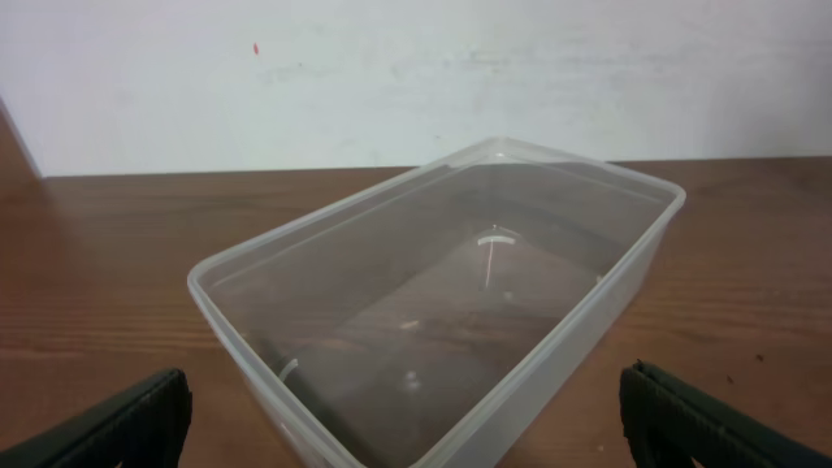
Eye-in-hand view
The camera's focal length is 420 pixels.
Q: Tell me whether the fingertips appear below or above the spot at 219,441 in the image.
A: Above.
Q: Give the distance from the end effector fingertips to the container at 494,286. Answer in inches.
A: Approximately 11.6 in.
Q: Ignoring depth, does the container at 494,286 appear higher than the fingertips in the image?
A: Yes.
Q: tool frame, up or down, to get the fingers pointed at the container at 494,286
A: Down.
